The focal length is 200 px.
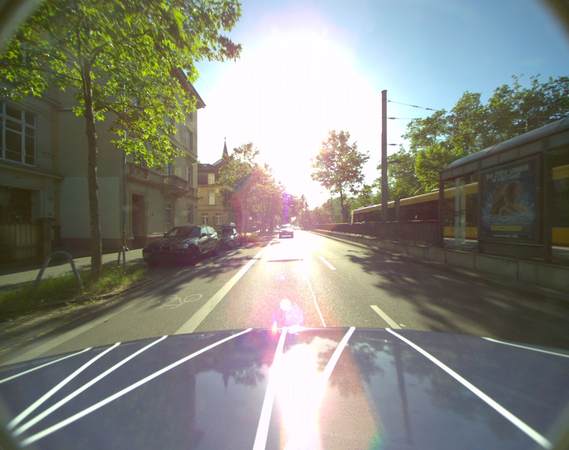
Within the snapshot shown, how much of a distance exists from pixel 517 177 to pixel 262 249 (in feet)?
39.9

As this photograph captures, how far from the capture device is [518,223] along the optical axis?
14.7 feet

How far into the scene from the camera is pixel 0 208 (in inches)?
379

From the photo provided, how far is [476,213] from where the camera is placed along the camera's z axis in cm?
538

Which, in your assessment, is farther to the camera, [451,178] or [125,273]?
[451,178]

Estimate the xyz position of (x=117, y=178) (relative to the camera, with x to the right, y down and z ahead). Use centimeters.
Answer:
(-965, -278, 1150)

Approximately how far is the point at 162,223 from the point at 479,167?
58.8ft

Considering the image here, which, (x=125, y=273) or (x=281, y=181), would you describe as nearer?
(x=125, y=273)

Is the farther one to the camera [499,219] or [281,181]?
[281,181]

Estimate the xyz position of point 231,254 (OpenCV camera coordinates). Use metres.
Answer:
(-3.30, 1.65, 12.30)

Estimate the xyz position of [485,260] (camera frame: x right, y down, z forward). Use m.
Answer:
(5.07, 0.84, 5.08)

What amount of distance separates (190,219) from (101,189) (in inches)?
359

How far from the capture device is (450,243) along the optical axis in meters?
7.85

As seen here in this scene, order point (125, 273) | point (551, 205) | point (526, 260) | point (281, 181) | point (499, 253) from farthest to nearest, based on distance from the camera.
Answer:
point (281, 181), point (125, 273), point (499, 253), point (526, 260), point (551, 205)

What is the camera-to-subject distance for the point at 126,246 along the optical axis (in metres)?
12.1

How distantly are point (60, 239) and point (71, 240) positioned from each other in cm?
62

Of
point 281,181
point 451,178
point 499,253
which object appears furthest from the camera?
point 281,181

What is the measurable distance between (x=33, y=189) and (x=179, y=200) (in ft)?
27.2

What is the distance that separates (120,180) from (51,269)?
19.3 feet

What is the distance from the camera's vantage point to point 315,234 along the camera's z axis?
27557 mm

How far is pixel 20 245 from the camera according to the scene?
7.50 meters

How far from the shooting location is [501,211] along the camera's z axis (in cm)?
482

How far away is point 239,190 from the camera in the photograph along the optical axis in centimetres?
2213
